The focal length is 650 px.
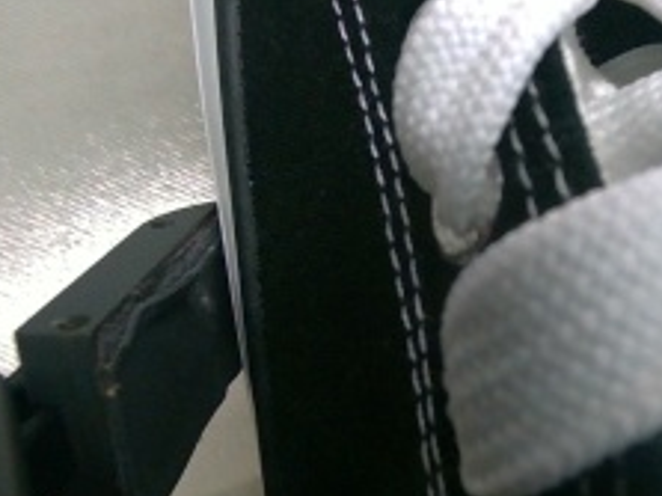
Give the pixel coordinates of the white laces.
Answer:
(651,295)

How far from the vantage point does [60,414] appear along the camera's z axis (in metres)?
0.08

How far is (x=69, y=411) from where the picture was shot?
7.8 cm

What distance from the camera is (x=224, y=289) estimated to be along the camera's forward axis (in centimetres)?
9.5

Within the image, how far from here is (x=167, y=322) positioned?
0.278ft

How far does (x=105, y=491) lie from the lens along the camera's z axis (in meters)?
0.08
